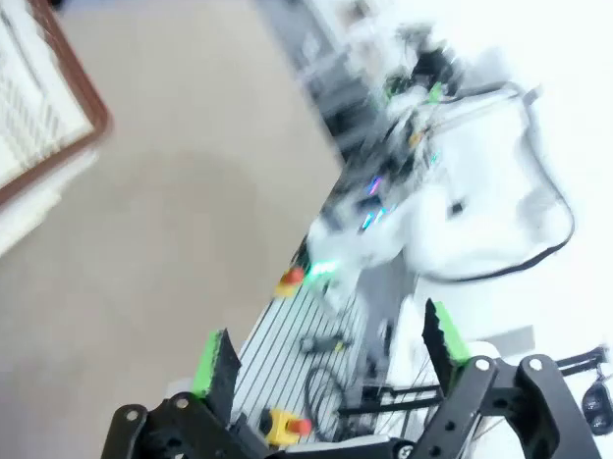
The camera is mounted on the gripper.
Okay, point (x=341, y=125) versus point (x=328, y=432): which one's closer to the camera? point (x=328, y=432)
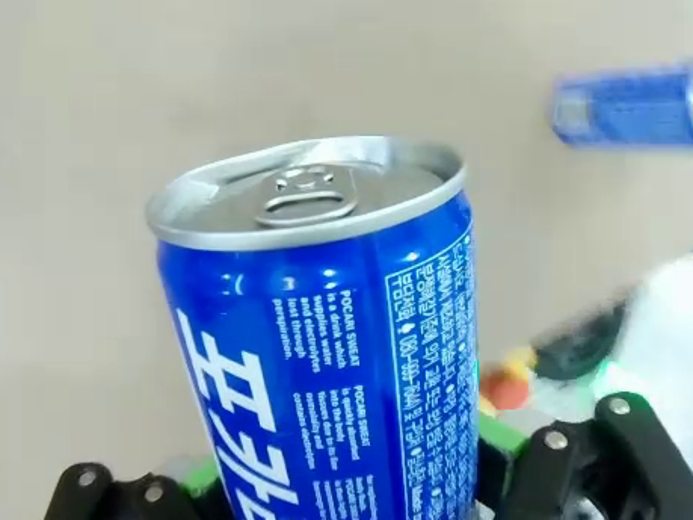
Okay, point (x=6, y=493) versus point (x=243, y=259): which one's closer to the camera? point (x=243, y=259)
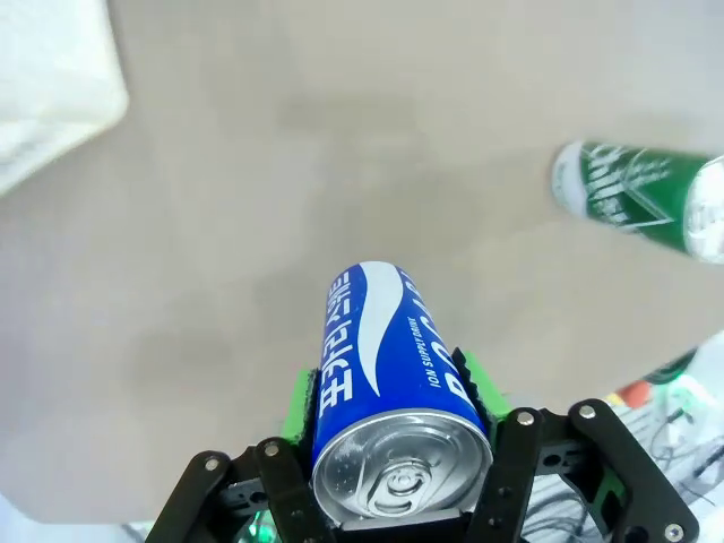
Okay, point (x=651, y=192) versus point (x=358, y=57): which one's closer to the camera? point (x=651, y=192)
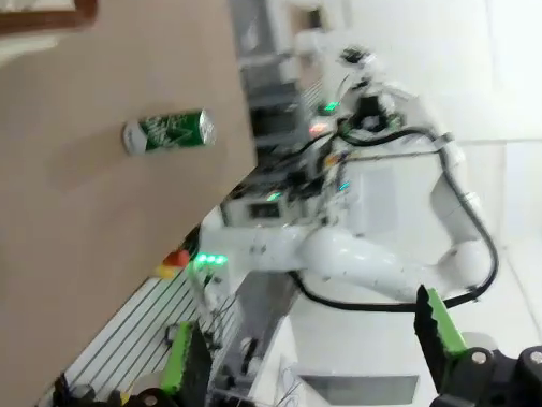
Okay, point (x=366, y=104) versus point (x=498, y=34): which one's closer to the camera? point (x=366, y=104)
